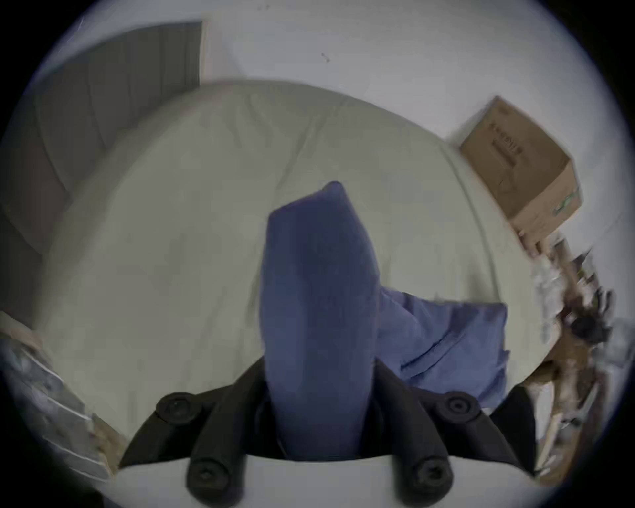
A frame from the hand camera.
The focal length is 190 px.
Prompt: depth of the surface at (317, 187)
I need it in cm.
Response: 28.9 centimetres

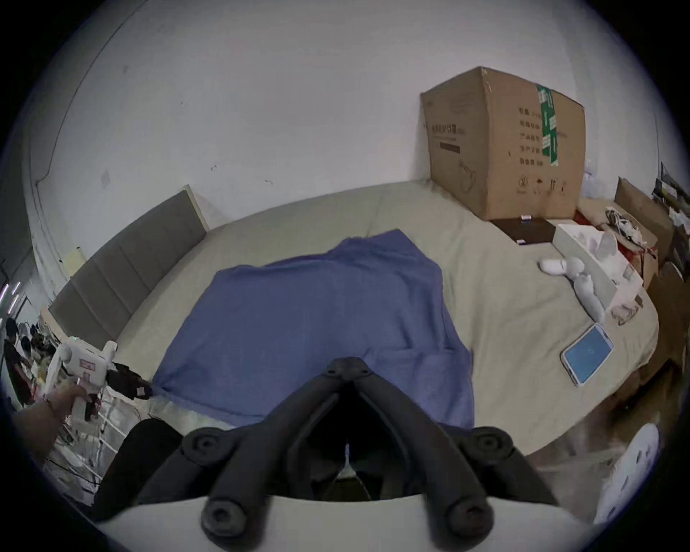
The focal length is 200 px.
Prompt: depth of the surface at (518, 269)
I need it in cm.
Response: 36.3 centimetres

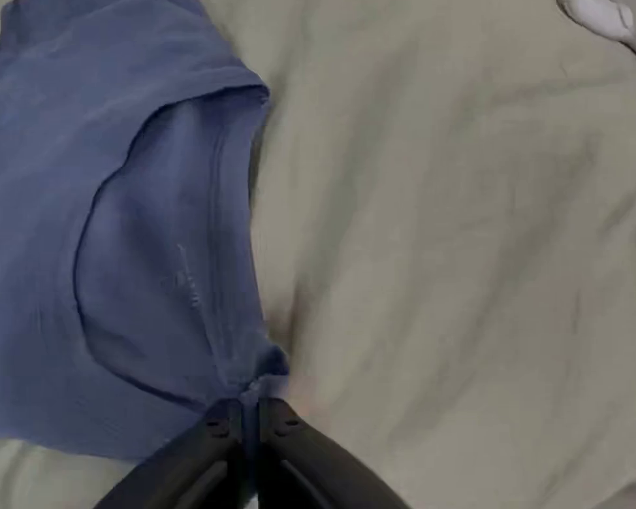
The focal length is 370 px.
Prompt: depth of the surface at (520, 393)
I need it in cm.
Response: 14.5 centimetres

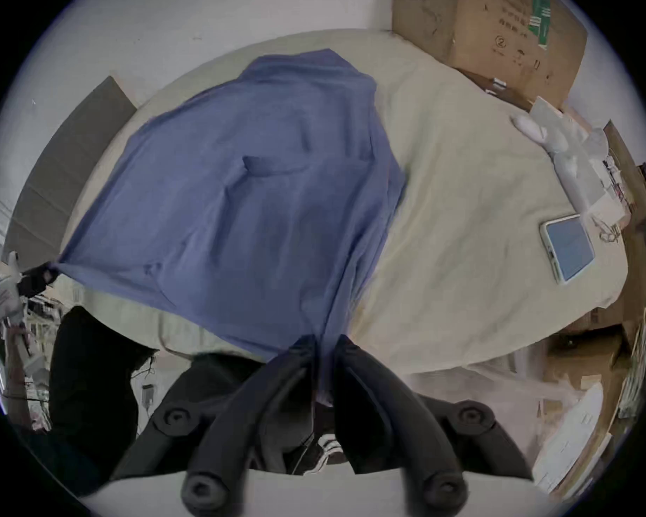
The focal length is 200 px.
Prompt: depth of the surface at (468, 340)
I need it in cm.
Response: 13.2 centimetres

